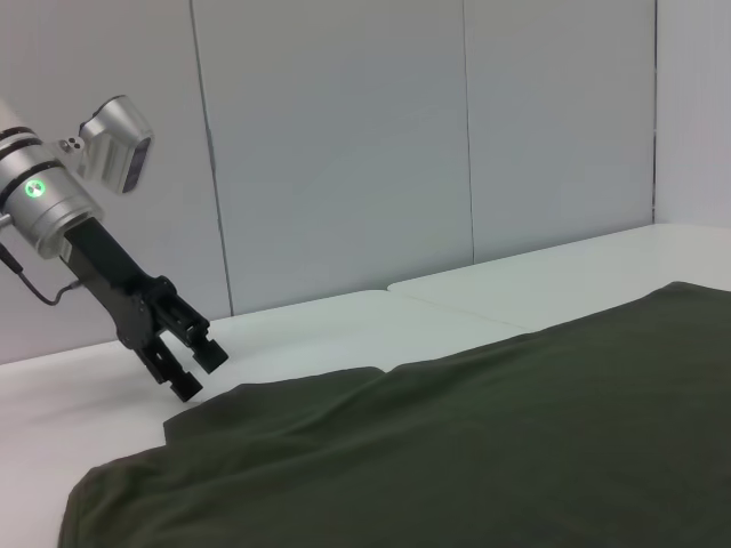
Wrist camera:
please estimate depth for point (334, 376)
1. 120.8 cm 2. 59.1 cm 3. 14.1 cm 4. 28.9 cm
2. 59.1 cm
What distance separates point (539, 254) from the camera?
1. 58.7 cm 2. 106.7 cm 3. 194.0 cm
2. 106.7 cm
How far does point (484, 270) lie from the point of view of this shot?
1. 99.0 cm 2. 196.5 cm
1. 99.0 cm
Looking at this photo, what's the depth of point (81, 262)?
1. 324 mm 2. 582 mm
2. 582 mm
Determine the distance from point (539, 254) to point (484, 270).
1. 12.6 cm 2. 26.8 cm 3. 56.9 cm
1. 12.6 cm
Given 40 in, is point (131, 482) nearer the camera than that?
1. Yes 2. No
1. Yes
